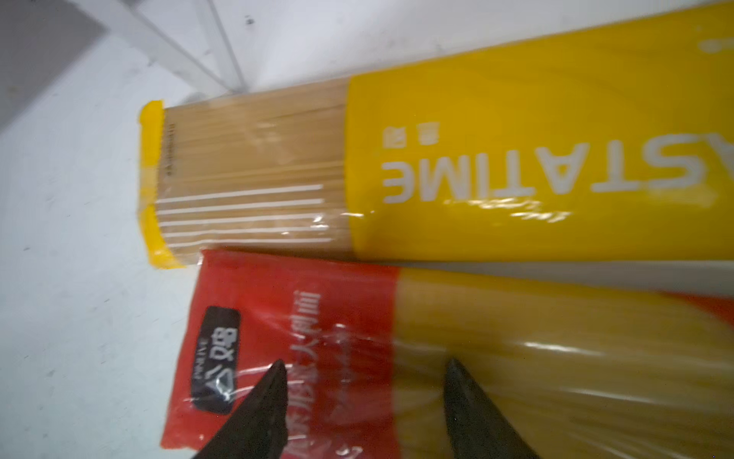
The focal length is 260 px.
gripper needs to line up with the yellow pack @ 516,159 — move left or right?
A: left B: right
B
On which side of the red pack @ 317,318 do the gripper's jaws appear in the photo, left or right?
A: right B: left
A
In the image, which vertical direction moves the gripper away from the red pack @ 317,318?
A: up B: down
B
